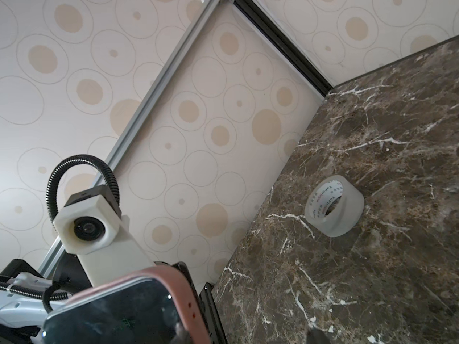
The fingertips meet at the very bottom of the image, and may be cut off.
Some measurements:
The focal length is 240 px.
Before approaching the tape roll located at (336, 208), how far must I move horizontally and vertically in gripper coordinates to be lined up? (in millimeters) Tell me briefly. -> Move the gripper 140 mm right and 96 mm down.
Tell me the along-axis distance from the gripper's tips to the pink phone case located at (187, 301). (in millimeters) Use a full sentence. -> Along where the gripper points, the separation between its tips and the pink phone case located at (187, 301) is 12 mm.
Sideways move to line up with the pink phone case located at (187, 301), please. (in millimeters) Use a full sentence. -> Measured sideways from the fingers, the position of the pink phone case located at (187, 301) is 27 mm left.
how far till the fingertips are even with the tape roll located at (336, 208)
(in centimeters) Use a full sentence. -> Only counting the approach direction, the tape roll located at (336, 208) is forward of the fingertip plane by 29.6 cm.
